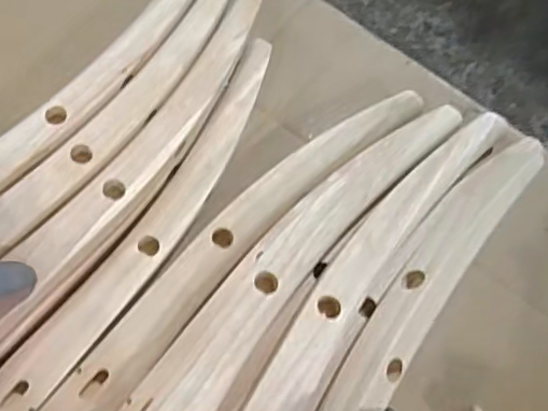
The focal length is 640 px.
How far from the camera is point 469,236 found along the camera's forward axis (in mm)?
544

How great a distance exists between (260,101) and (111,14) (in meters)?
0.168

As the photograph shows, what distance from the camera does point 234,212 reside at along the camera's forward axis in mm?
548

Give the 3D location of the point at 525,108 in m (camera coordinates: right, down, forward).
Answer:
(0.606, -0.233, 1.865)

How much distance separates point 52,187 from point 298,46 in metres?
0.307

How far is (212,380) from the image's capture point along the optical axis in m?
0.455

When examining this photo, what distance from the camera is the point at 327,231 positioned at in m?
0.528

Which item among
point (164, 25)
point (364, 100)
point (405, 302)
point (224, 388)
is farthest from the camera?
point (364, 100)

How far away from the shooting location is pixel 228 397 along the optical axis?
47.9cm

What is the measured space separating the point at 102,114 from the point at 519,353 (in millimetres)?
400

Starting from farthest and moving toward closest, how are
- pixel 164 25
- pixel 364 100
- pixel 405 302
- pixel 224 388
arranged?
pixel 364 100 → pixel 164 25 → pixel 405 302 → pixel 224 388

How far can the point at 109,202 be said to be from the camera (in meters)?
0.493

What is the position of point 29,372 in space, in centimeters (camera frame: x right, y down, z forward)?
(-18.3, 12.6, 44.9)

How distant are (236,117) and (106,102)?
11.9cm

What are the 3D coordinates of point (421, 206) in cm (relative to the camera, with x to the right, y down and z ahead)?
(11.2, 0.3, 56.2)

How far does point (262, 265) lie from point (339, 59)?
0.275m

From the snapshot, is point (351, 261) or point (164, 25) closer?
point (351, 261)

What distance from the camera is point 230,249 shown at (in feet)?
1.766

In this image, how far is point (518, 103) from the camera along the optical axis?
1.862 m

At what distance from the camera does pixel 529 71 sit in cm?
193.0

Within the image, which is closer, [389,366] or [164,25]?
[389,366]

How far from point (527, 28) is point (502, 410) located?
63.66 inches

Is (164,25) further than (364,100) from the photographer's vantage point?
No
